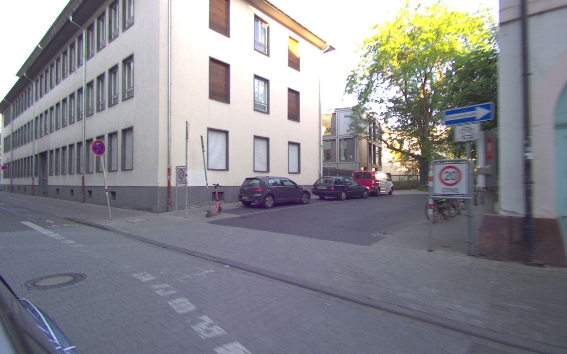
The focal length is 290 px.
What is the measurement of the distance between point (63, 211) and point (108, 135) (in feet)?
14.7

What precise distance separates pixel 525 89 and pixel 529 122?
1.79ft

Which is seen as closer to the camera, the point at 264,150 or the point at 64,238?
the point at 64,238

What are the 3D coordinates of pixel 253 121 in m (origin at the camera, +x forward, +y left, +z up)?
(16.87, 1.49, 3.01)

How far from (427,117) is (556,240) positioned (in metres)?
35.1

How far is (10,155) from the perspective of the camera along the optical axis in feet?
124

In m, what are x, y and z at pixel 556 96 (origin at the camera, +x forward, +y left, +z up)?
(4.49, -4.23, 1.18)

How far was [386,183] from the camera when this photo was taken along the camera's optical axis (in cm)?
2307

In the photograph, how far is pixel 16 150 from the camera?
3467cm

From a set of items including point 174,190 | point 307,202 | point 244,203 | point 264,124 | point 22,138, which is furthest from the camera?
point 22,138

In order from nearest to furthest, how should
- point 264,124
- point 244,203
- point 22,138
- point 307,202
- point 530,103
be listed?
point 530,103, point 244,203, point 307,202, point 264,124, point 22,138

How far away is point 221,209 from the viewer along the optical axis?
1206 cm

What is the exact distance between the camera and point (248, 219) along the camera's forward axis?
34.8ft

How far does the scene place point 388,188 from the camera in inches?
923

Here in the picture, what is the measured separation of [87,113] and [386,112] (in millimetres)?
26501

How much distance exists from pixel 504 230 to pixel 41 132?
34.0 metres

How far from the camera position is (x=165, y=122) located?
41.9 feet

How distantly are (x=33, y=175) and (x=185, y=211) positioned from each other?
80.2 feet

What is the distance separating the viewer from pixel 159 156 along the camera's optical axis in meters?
12.6

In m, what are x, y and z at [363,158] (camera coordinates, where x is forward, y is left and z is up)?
(39.20, -11.22, 2.22)

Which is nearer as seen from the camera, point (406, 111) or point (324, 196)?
point (324, 196)

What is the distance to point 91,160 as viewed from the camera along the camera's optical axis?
1826 centimetres

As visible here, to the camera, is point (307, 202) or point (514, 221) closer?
point (514, 221)
